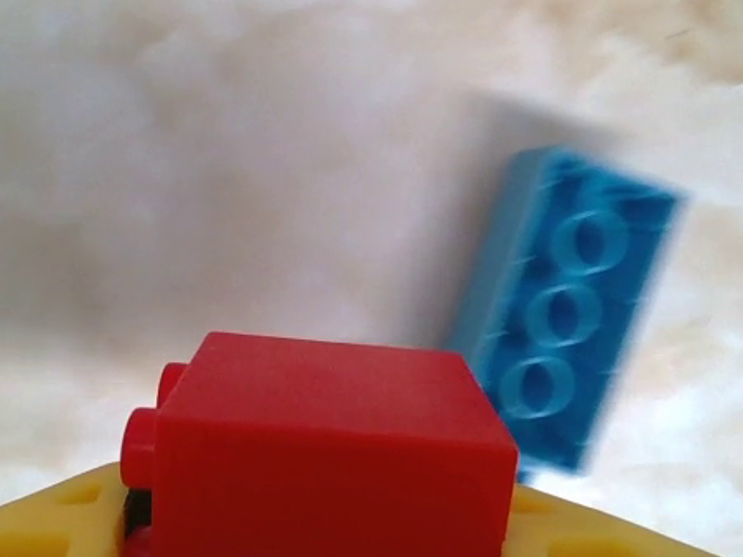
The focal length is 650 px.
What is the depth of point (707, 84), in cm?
15.6
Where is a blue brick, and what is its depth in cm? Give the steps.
Location: (559, 315)
Endpoints: (467, 286), (624, 345)
Span in pixels = sqrt((624 - 467)^2 + (345 - 286)^2) = 168 px
Physical span: about 3.5 cm
Depth = focal length * physical span / span in pixels = 650 * 3.5 / 168 = 13.5 cm
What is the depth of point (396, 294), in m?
0.153
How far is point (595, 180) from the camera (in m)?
0.133
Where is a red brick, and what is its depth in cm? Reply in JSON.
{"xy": [336, 505], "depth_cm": 5.7}
